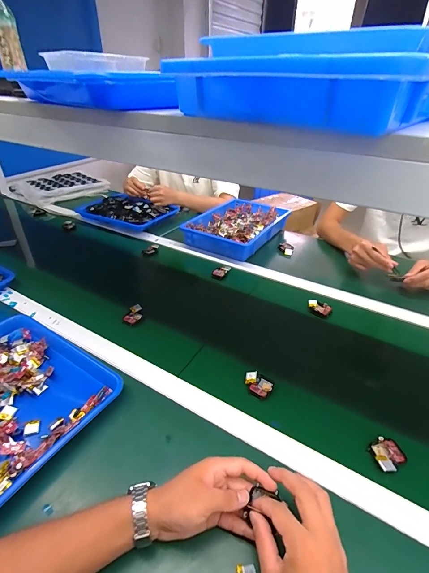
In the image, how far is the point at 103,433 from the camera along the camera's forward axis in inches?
17.48

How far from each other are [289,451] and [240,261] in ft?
1.744

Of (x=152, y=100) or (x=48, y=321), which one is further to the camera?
(x=48, y=321)

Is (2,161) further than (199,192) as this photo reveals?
Yes

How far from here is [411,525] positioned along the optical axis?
1.205 ft

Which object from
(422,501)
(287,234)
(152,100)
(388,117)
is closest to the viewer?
(388,117)

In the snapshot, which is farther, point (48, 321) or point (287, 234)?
point (287, 234)

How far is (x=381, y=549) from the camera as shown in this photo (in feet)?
1.150

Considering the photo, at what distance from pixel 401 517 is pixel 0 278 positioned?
0.894 m

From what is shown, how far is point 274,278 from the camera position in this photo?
793mm

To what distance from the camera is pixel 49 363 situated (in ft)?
1.784

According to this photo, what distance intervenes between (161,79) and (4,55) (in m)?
0.774

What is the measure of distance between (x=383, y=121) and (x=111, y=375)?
485 mm

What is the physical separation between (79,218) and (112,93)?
2.930 ft

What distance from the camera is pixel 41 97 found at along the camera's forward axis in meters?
0.421

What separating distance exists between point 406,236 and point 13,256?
153.3 centimetres

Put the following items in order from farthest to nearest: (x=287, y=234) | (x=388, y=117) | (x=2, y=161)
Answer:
(x=2, y=161)
(x=287, y=234)
(x=388, y=117)

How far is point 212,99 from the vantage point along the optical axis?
263mm

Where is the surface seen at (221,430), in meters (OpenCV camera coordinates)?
(0.011, 0.220, 0.461)

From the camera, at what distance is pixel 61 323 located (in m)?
0.650

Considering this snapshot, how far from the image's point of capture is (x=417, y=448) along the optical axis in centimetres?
44.1

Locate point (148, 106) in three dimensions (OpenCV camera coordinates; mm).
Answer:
(-67, -183, 307)

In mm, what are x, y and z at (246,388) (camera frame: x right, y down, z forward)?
(55, 176, 521)
